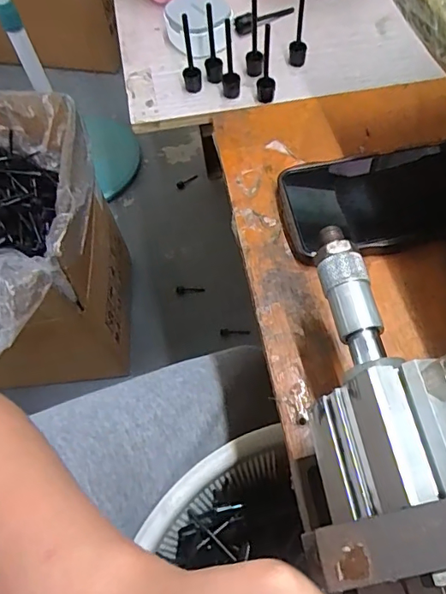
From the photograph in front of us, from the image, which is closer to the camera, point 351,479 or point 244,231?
point 351,479

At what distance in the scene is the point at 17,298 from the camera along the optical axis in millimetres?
637

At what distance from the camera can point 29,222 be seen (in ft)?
2.755

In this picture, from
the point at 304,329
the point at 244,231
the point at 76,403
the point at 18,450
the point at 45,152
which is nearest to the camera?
the point at 18,450

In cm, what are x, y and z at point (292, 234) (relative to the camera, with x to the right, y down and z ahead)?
(4.7, -4.3, 32.7)

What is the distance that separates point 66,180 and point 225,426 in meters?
0.454

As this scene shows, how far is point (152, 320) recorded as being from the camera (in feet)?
3.691

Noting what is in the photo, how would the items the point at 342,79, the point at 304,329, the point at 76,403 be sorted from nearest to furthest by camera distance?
the point at 304,329 < the point at 342,79 < the point at 76,403

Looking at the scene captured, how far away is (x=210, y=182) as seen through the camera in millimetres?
1265

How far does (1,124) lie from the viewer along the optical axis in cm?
85.4

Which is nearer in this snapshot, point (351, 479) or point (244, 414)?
point (351, 479)

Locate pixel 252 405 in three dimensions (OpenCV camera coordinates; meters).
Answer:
(0.032, 0.108, 0.496)

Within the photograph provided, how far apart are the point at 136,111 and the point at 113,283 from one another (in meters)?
0.596

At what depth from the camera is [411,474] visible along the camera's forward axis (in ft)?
0.552

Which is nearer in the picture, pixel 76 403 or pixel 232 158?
pixel 232 158

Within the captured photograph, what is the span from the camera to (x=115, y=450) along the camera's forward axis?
426 millimetres

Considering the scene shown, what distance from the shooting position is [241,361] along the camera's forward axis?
50.7 cm

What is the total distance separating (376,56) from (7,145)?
68.6cm

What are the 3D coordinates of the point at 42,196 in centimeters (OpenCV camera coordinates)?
(-30.2, -17.1, 85.6)

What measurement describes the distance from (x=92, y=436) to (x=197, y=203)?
2.946ft

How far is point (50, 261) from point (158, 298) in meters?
0.493

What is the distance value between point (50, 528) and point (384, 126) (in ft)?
1.133

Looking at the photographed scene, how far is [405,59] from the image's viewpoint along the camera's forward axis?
41.3cm
